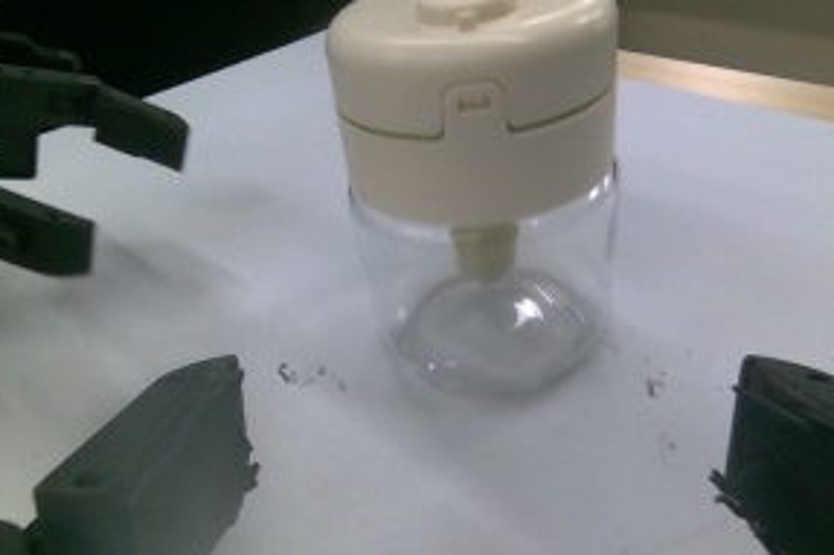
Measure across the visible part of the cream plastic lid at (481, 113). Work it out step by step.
True size ≈ 7.2 cm
Endpoints: (338, 113), (614, 113)
Apparent size = 614 - 338 = 276 px
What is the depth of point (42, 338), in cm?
27.2
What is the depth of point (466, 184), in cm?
15.8
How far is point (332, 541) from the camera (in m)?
0.182
